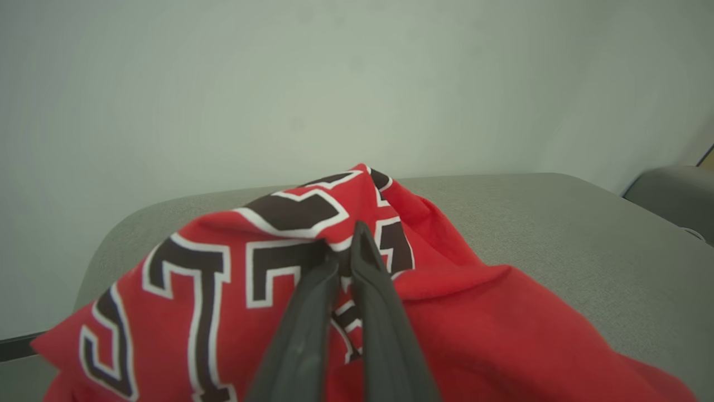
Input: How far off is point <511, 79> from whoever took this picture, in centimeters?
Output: about 48.9 centimeters
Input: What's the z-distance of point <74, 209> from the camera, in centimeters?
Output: about 35.7 centimeters
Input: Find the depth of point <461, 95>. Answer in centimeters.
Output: about 47.2 centimeters
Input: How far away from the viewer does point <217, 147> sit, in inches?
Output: about 15.0 inches
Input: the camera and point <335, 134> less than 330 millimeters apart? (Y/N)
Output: N
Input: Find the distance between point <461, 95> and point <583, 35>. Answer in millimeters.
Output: about 273 millimeters
